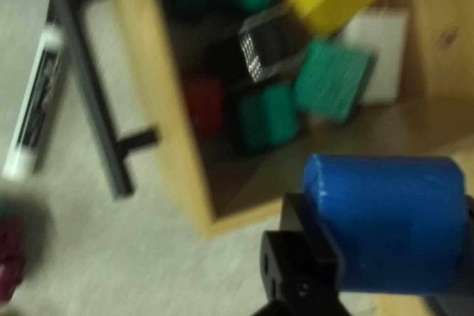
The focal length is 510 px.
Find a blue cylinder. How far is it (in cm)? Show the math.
Pixel: (388, 205)
Endpoints: (322, 224), (465, 227)
Size in the image = sqrt((465 - 322)^2 + (227 - 224)^2) = 143 px
Physical size ≈ 3.7 cm
Distance from the camera = focal length * physical size / size in the image = 510 * 3.7 / 143 = 13.2 cm
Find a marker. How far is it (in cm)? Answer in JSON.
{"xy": [47, 63], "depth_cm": 31.3}
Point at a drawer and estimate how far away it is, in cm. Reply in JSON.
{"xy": [448, 116], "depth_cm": 26.2}
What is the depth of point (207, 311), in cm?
38.7
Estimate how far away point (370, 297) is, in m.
0.405
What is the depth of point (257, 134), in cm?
30.4
